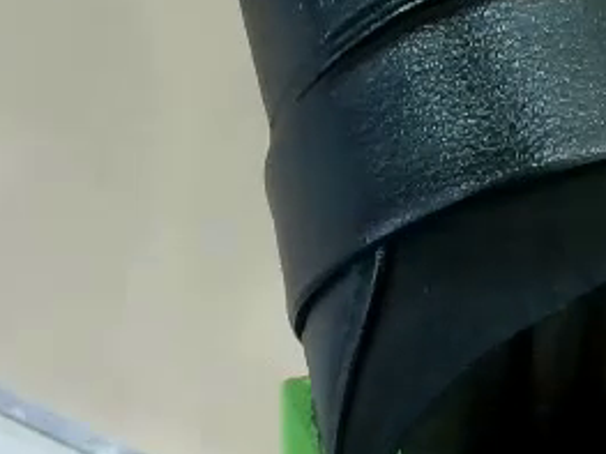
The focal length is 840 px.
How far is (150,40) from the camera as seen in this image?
308 mm

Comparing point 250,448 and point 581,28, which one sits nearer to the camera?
point 581,28

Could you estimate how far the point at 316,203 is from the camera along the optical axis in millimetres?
101

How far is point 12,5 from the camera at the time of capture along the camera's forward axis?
0.293m

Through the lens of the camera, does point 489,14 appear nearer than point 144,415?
Yes

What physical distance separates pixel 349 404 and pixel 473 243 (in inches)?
0.97

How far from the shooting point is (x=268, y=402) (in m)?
0.411

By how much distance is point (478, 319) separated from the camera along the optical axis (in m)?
0.089

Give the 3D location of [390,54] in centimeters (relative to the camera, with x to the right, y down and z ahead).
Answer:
(1.0, -2.0, 9.6)

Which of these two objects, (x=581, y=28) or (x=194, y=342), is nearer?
(x=581, y=28)

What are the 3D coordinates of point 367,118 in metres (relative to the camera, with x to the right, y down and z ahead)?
(0.008, -0.012, 0.096)

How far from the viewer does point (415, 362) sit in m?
0.092

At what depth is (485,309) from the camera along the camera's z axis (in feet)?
0.290

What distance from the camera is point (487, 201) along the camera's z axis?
8.9 cm

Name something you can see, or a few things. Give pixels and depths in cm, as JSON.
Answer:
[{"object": "shoe", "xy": [459, 8], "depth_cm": 9.3}]

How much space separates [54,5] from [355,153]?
9.20 inches

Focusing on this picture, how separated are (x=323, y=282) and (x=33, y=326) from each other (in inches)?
11.76
